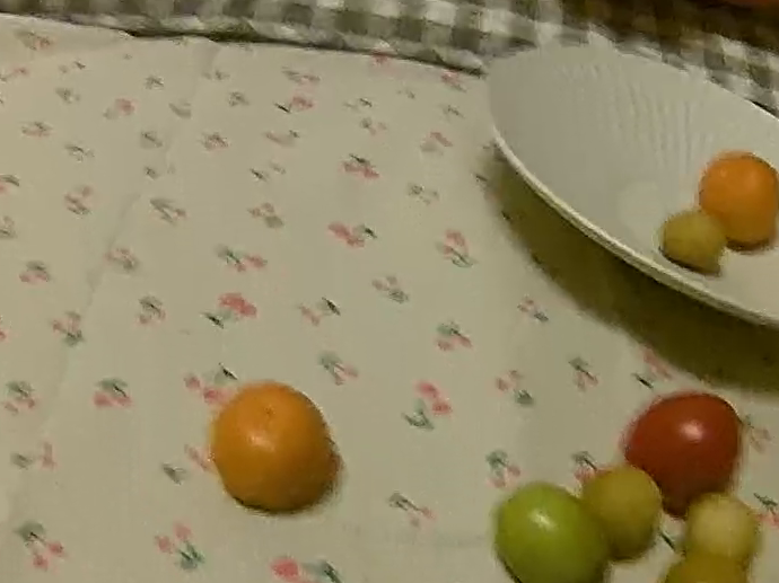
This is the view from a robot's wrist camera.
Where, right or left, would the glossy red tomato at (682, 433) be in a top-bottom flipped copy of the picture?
right

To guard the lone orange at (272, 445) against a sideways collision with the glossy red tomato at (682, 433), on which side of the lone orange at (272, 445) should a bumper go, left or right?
right

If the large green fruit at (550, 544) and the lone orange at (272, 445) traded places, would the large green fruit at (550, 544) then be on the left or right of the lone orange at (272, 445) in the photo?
left

